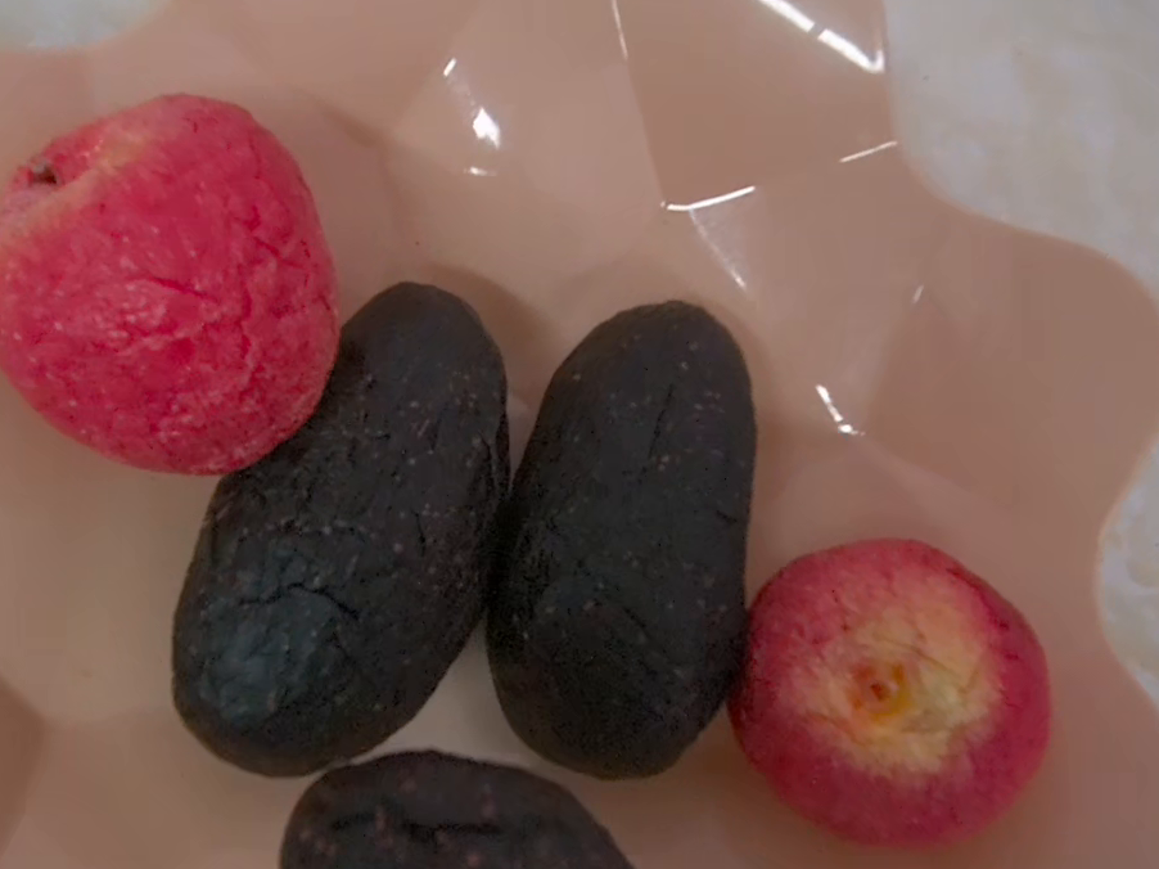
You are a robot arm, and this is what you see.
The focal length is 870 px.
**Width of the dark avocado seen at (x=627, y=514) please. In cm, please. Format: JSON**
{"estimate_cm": 4.5}

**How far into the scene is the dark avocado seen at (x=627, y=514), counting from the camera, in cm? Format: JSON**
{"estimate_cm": 15.6}

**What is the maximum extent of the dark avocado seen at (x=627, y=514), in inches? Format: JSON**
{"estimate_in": 3.3}

